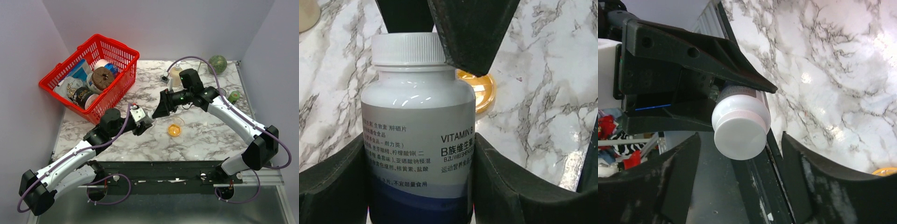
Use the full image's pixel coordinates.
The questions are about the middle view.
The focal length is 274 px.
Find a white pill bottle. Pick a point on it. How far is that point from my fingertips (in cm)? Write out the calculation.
Where the fingertips would meet: at (422, 139), depth ≈ 14.9 cm
White pill bottle: at (417, 108), depth ≈ 9.7 cm
Ahead = object depth - fingertip depth = 9.7 - 14.9 = -5.2 cm
Right of the fingertips ≈ 0.0 cm
Down from the fingertips ≈ -1.7 cm
Distance = √(ahead² + right² + down²) = √((-5.2)² + 0.0² + (-1.7)²) = 5.5 cm
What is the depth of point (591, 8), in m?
0.43
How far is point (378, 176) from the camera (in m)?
0.11
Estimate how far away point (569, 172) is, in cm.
32.5
